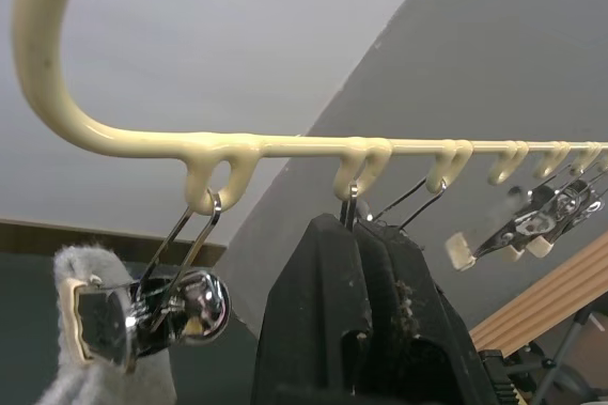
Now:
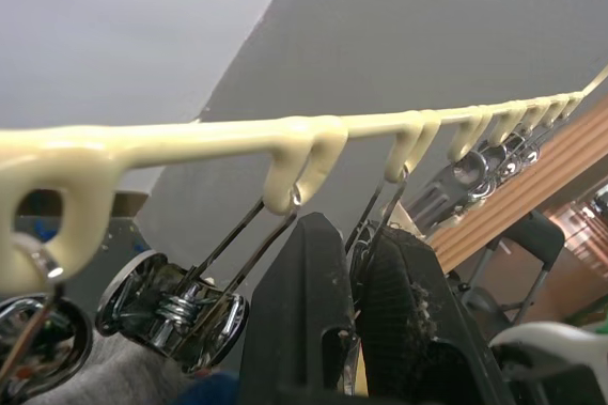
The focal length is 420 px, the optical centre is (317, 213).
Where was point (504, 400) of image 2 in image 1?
on the gripper
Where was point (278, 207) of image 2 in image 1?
moved
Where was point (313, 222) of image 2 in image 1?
on the gripper
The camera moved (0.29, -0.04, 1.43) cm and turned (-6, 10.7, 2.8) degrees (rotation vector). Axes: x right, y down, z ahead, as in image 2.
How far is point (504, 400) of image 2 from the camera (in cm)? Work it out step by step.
In image 1: it moves with the camera, so can't triangulate
Depth ≈ 6.1 cm
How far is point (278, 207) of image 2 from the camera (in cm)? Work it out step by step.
In image 1: it moved, so can't triangulate
Depth ≈ 9.0 cm
